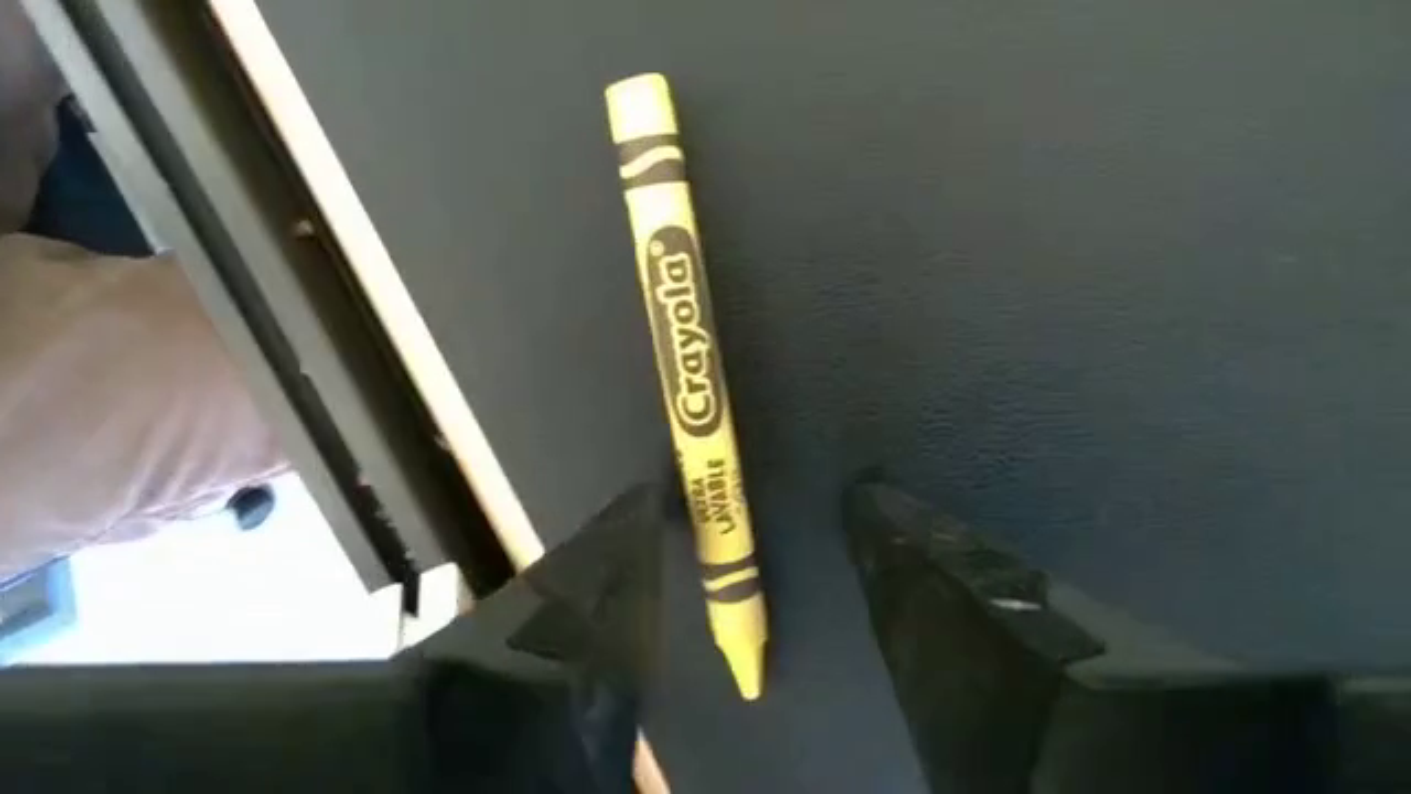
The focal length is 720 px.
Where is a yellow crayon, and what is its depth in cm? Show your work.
Pixel: (686, 378)
Endpoints: (633, 75), (758, 700)
Apparent size = √((758 - 633)² + (700 - 75)²) = 637 px
Real size ≈ 9.1 cm
Distance = focal length × real size / apparent size = 720 × 9.1 / 637 = 10.3 cm
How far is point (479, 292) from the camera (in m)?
0.117
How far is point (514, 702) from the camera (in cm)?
4.6
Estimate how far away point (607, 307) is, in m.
0.112
